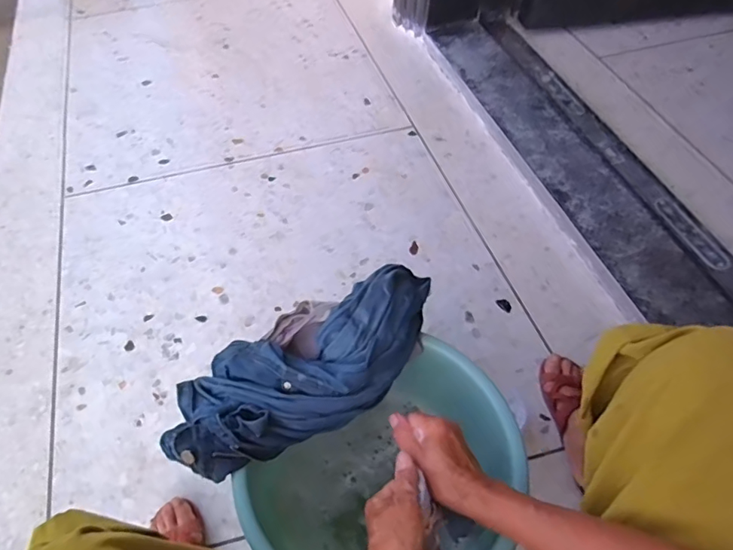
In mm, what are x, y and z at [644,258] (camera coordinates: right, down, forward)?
(563, -35, 1063)

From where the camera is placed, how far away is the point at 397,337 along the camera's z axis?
0.580m

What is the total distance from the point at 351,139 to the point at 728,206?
0.901m

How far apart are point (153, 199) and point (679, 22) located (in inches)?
68.30

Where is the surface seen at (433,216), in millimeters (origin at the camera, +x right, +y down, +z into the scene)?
(150, -134, 1147)

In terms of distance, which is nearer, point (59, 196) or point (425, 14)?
point (59, 196)

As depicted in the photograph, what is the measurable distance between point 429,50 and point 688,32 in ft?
2.730

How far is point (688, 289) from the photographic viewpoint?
1.025m

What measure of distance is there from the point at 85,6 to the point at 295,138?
109.8 cm

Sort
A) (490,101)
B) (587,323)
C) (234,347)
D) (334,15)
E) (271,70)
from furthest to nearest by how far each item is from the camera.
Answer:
1. (334,15)
2. (271,70)
3. (490,101)
4. (587,323)
5. (234,347)

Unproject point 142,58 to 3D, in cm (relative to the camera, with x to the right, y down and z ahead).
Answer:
(-70.7, -68.1, 149.0)

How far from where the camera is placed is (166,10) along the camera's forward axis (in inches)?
65.13

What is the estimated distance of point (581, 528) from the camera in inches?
16.59

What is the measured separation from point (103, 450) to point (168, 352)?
20.5 cm

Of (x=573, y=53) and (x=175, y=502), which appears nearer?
(x=175, y=502)

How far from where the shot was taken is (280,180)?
3.991 feet

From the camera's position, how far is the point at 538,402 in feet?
3.002

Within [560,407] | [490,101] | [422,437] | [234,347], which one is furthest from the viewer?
[490,101]

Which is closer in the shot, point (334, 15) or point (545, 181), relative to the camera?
point (545, 181)

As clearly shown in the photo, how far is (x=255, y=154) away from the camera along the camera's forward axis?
1.261 m

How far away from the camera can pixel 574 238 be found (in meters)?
1.113

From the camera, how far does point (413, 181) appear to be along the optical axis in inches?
47.72

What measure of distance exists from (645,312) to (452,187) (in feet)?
1.586
